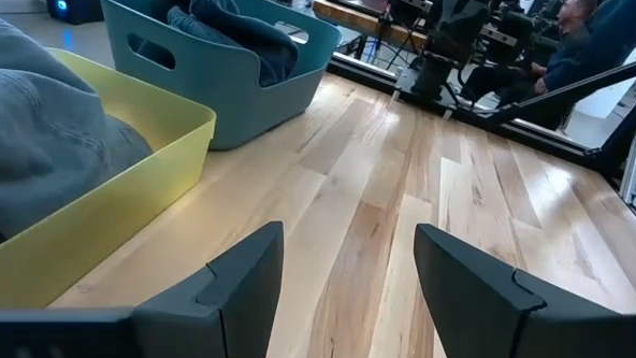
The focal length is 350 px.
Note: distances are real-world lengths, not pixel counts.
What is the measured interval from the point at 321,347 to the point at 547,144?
0.65 metres

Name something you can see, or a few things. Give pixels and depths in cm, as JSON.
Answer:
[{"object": "yellow bin", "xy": [140, 177], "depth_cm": 24.0}]

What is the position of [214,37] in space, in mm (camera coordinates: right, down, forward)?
(-101, -139, 341)

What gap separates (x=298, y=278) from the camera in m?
0.27

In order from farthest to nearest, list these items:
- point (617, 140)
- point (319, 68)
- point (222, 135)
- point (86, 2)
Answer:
point (86, 2) > point (617, 140) > point (319, 68) > point (222, 135)

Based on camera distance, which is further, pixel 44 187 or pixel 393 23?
pixel 393 23

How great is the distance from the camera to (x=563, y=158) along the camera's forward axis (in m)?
0.67

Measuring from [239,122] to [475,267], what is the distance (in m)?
0.33

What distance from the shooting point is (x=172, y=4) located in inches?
14.71

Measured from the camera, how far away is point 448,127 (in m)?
0.65

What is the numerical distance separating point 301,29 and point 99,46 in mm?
2792

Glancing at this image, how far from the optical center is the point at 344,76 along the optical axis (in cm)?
73.0

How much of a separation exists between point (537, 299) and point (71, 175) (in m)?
0.23

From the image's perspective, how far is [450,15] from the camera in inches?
18.10

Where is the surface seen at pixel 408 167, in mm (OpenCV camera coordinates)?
(124, -16, 474)

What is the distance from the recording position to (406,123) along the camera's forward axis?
606 millimetres

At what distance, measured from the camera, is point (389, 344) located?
0.806 feet

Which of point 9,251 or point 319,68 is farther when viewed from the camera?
point 319,68
